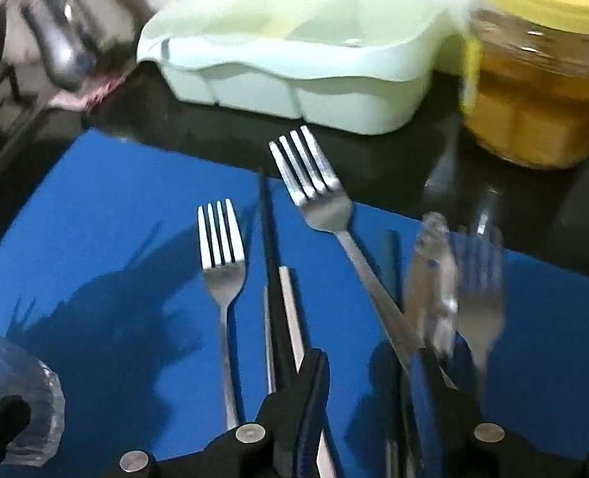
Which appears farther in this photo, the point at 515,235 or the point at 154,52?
the point at 154,52

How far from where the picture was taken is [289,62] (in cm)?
20.1

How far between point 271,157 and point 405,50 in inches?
4.20

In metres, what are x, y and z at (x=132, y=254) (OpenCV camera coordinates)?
(-0.102, 0.008, 0.227)

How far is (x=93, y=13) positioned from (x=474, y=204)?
1.282ft

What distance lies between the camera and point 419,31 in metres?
0.177

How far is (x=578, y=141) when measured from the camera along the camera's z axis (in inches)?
6.39

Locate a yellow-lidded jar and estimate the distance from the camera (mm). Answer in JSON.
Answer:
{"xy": [547, 65], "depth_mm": 136}

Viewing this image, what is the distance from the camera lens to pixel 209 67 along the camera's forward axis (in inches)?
9.77

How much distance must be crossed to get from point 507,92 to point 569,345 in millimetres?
127

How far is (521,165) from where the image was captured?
18.7 cm

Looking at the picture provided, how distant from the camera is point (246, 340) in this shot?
17.8 centimetres

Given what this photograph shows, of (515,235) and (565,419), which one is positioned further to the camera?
(515,235)

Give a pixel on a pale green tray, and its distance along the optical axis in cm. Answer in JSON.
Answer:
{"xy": [294, 52], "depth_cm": 19.6}

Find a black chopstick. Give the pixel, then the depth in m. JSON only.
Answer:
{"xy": [272, 266], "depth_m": 0.193}

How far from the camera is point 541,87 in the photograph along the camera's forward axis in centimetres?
14.7

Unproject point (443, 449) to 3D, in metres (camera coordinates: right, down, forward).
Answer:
(0.030, 0.046, 0.070)

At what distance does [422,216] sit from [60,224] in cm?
26.4

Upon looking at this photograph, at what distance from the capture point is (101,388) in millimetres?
183

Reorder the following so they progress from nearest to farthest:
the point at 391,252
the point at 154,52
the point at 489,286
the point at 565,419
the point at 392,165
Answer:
the point at 565,419
the point at 489,286
the point at 391,252
the point at 392,165
the point at 154,52
